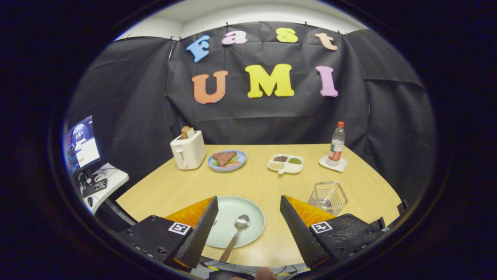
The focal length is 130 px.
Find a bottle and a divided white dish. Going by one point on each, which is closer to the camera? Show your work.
Bottle: pixel (337, 146), depth: about 45.3 cm
Divided white dish: pixel (286, 163), depth: about 53.6 cm
Depths: 45.3 < 53.6
Closer to the camera: bottle
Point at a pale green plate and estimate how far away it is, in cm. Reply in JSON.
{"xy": [248, 212], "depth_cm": 27.9}
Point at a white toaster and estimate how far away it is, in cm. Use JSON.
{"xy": [188, 150], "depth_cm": 49.6}
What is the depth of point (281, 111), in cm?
87.4
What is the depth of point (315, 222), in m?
0.073
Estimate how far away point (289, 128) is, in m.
0.912
